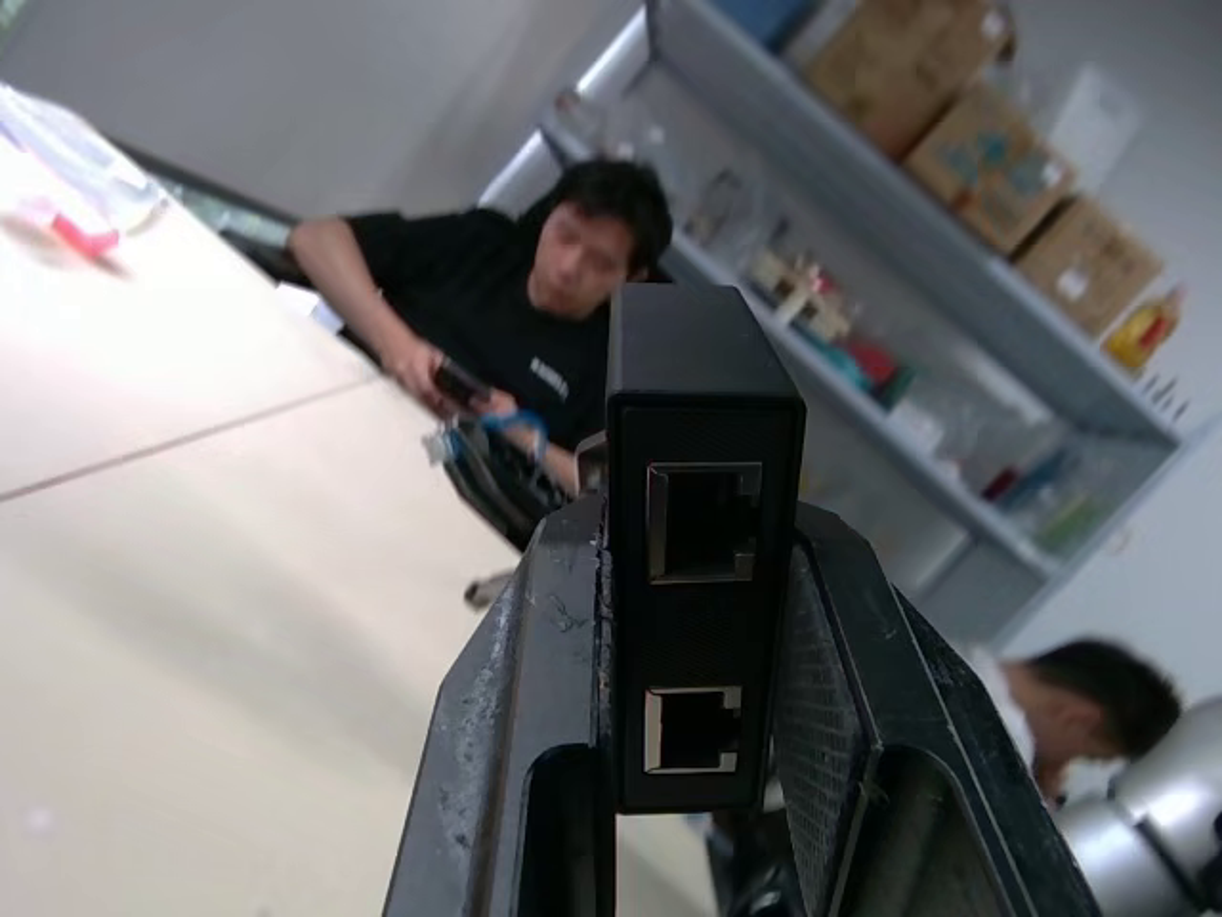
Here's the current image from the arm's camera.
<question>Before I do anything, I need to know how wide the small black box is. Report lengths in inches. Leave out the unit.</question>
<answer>0.8</answer>
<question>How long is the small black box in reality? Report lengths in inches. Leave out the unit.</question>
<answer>2.7</answer>
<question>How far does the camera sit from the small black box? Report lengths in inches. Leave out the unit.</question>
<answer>3.0</answer>
